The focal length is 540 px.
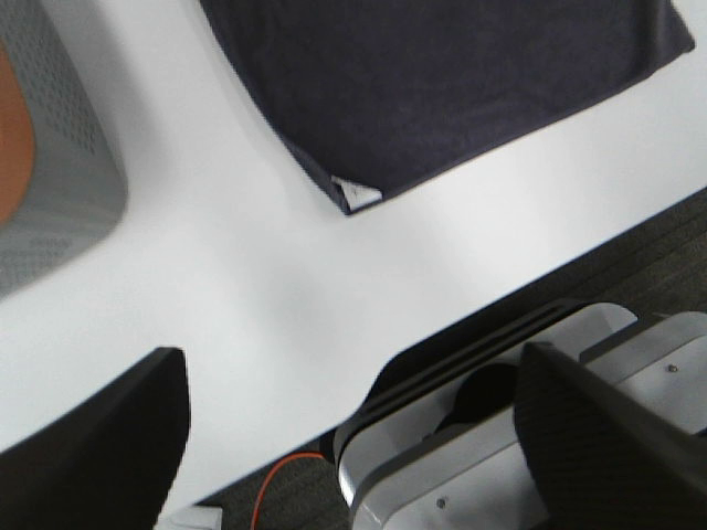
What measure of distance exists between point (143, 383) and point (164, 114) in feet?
1.09

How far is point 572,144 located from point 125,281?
34.3 cm

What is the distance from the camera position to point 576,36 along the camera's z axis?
0.42m

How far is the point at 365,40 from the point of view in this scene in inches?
16.09

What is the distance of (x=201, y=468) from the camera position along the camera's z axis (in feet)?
1.23

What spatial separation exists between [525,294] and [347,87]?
880mm

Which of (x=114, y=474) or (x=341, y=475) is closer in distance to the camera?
(x=114, y=474)

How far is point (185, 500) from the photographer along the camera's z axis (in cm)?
37.3

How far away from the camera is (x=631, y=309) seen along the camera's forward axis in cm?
119.3

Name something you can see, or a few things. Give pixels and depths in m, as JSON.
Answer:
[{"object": "towel", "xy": [443, 76], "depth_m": 0.411}]

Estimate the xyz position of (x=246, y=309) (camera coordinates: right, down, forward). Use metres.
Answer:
(-0.074, 0.049, 0.385)

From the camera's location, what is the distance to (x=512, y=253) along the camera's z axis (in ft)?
1.33

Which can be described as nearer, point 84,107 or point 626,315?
point 84,107

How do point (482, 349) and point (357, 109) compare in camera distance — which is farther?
point (482, 349)

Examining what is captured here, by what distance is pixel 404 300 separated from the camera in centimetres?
39.6

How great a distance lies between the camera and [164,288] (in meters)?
0.38

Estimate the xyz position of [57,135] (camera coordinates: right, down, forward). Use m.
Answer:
(-0.147, -0.053, 0.276)

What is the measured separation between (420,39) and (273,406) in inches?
11.41
